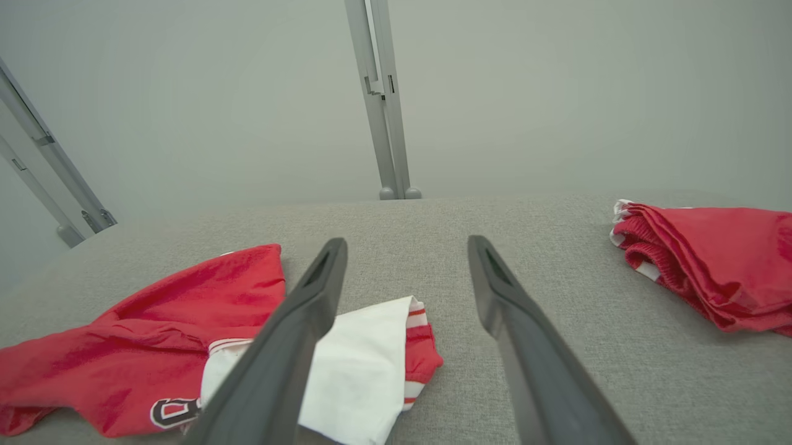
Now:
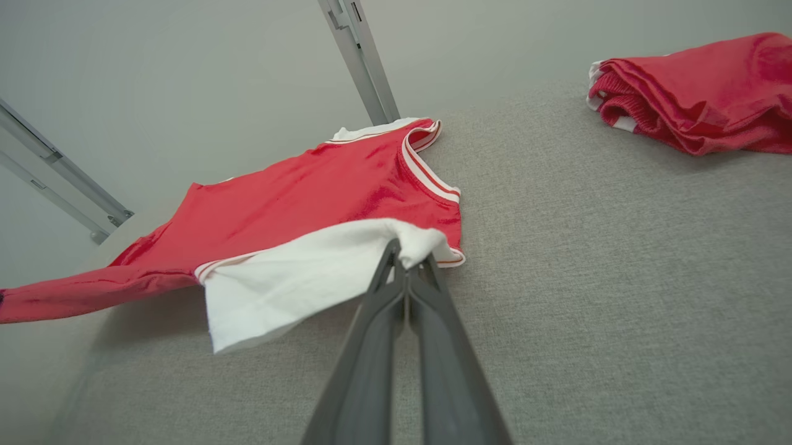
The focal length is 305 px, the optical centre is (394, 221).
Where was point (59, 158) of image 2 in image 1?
[50, 143]
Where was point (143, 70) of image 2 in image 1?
[167, 84]
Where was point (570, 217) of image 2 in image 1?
[594, 371]
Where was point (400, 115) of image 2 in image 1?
[409, 183]
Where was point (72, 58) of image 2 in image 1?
[99, 55]
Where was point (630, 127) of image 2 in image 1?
[652, 276]
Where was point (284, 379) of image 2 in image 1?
out of view
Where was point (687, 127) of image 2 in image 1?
[717, 302]
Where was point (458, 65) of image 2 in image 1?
[475, 152]
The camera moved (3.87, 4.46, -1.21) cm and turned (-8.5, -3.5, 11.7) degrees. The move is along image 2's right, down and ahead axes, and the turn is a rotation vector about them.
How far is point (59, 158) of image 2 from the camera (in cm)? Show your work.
Same point in image 1: (50, 143)
Lens distortion: too large to triangulate
Depth by eye ≈ 91.4 cm
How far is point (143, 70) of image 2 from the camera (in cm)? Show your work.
Same point in image 1: (167, 84)
Lens distortion: too large to triangulate
Depth by eye ≈ 72.0 cm
